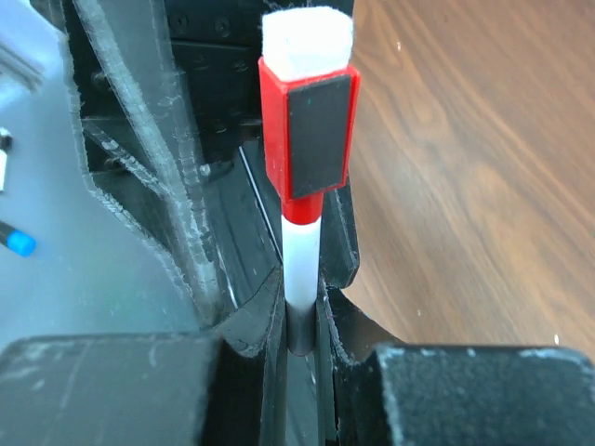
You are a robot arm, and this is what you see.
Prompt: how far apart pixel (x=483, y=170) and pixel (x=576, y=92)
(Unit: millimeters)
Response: 118

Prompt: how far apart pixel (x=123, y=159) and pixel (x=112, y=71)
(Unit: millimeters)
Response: 32

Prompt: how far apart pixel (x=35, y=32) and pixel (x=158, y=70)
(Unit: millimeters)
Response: 694

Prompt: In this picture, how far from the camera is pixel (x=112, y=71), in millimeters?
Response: 90

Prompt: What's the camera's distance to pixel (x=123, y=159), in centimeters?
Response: 11.5

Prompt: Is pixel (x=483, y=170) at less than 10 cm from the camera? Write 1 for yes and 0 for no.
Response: 0

